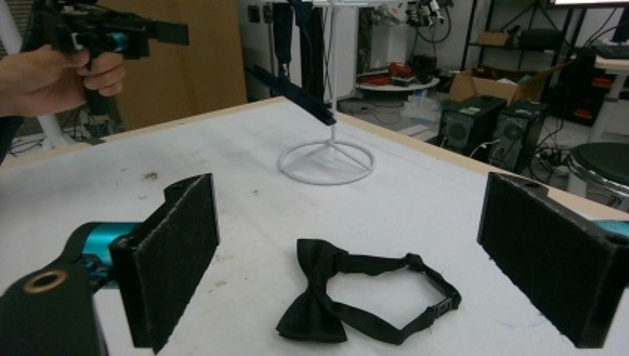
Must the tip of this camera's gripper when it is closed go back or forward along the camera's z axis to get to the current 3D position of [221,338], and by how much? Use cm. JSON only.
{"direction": "forward", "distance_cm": 11.4}

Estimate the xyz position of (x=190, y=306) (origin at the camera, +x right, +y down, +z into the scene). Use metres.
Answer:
(-0.097, 0.101, 0.251)

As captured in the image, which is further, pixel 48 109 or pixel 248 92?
pixel 248 92

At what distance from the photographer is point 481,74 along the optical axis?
8.245ft

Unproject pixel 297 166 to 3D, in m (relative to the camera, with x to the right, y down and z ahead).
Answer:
(-0.024, -0.014, 0.454)

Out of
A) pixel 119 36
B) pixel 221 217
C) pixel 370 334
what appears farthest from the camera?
pixel 221 217

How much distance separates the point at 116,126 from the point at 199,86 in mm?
629

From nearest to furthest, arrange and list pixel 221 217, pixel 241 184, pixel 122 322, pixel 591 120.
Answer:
pixel 122 322 < pixel 221 217 < pixel 241 184 < pixel 591 120

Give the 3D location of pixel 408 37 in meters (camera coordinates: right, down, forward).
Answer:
(0.928, -1.380, 3.180)

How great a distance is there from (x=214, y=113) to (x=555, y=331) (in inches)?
25.72

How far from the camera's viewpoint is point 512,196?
0.273 ft

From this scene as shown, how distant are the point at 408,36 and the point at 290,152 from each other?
10.310ft

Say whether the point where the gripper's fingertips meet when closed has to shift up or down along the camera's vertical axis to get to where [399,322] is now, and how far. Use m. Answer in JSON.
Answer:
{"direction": "down", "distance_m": 0.100}

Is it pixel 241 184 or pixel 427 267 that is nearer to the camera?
pixel 427 267

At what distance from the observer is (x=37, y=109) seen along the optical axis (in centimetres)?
35.0

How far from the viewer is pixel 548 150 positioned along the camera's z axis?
1.800 m

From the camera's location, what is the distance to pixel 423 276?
27.2 cm

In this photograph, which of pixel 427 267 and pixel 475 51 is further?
pixel 475 51

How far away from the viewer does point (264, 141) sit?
53.4cm

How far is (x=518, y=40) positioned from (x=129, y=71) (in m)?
2.761

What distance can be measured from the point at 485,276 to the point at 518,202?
22.4cm

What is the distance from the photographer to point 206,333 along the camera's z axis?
0.758 feet

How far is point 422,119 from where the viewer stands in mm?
2518

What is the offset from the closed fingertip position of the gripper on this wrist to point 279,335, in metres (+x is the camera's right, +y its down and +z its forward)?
(-0.034, 0.106, 0.115)

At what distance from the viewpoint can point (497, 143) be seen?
1614 mm

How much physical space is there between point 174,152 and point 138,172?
72 mm

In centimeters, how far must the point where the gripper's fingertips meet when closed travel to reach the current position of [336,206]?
25.4
